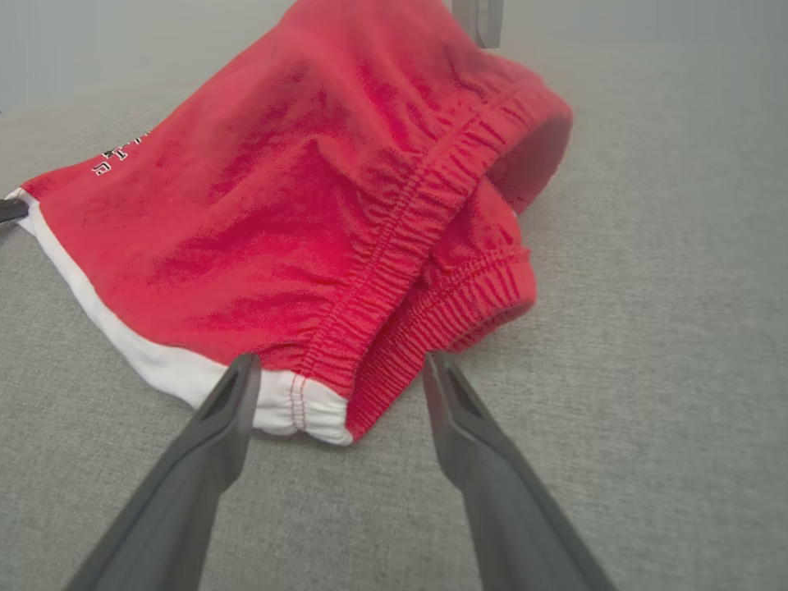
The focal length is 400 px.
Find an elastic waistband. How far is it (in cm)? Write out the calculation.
Location: (403, 247)
Edge pixels: (297, 372), (540, 80)
Span in pixels = √((540 - 297)² + (372 - 80)²) = 380 px
True span ≈ 12.1 cm
Depth = focal length · true span / span in pixels = 400 · 12.1 / 380 = 12.7 cm
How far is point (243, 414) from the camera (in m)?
0.087
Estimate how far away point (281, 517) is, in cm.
13.0
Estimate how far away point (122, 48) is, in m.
0.691
